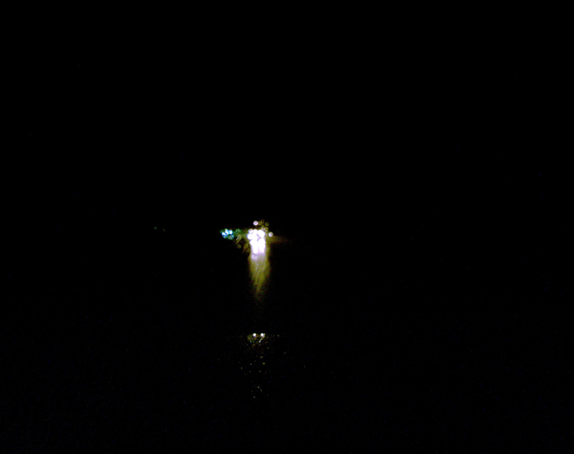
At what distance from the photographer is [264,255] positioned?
12.5 metres

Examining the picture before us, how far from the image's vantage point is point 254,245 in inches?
801

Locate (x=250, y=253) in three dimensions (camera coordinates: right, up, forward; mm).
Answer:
(-2573, -1664, 13646)

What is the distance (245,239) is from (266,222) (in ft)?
64.4

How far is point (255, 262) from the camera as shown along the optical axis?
10282 millimetres

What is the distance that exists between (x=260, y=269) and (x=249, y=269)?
0.46 m

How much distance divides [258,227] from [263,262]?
153ft

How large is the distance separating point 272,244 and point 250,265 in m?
11.3

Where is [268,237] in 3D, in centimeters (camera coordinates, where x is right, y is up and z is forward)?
(-310, -141, 3262)

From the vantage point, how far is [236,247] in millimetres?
16639

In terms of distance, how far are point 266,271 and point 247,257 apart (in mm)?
4506

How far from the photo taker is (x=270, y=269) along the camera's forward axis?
8.29m

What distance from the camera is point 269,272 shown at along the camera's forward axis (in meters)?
7.85

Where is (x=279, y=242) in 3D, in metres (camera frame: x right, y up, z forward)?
(-0.98, -1.48, 22.00)

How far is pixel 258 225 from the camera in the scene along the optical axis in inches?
2250

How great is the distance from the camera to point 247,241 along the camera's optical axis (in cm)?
2635

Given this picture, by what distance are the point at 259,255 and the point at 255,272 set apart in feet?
17.1

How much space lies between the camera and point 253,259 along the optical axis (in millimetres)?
11238
